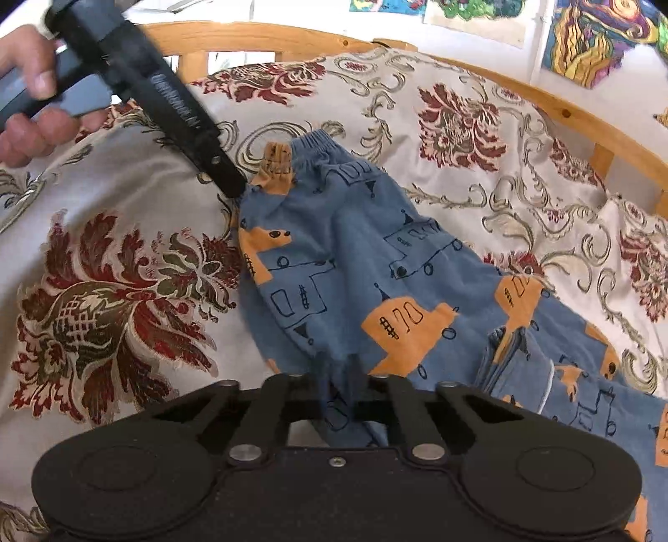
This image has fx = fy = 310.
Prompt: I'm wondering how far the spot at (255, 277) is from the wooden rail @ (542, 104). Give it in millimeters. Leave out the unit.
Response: 665

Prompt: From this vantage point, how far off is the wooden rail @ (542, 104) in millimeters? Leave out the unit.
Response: 458

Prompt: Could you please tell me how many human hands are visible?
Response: One hand

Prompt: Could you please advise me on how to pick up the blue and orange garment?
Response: Pinch a fold of the soft fabric gently and lift it slowly, taking care not to grab the patterned cover beneath it.

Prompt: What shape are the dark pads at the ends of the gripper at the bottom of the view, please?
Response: Rounded, roughly oval

